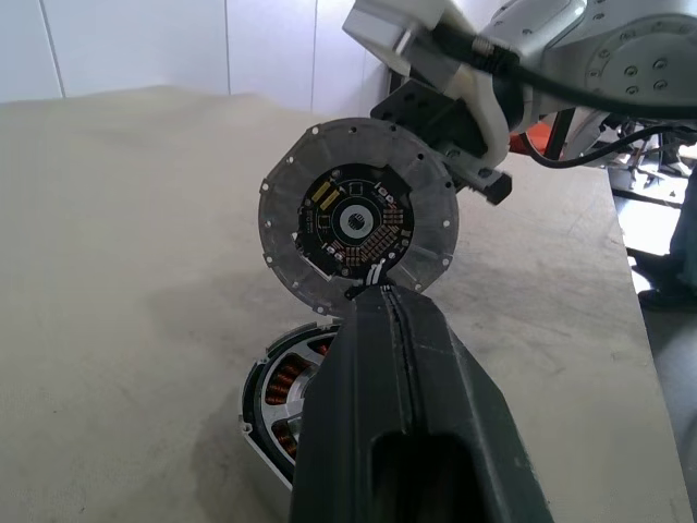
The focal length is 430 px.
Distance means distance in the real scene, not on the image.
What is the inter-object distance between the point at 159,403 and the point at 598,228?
0.381 meters

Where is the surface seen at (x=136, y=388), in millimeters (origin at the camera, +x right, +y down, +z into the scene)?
(-84, 50, 167)

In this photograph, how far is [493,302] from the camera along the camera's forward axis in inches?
9.84

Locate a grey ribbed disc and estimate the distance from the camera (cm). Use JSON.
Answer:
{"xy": [357, 221], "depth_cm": 15.8}

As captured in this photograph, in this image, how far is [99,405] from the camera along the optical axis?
0.157 metres

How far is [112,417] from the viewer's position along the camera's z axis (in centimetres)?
15.3

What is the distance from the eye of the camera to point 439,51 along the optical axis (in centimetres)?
15.3

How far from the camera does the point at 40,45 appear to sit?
1.964 ft

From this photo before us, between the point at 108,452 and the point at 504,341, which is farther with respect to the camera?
the point at 504,341

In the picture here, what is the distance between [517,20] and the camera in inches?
7.51

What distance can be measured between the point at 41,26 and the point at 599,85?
0.724 m

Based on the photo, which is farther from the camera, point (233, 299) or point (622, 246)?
point (622, 246)

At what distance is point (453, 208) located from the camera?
0.151 m

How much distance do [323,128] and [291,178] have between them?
2.2 centimetres

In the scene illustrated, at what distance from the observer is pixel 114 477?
0.134 metres

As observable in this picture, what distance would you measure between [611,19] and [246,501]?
0.243m

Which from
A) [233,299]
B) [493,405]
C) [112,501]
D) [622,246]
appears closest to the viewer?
[493,405]

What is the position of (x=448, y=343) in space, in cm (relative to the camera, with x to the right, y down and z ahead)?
(1.6, 1.3, 7.0)
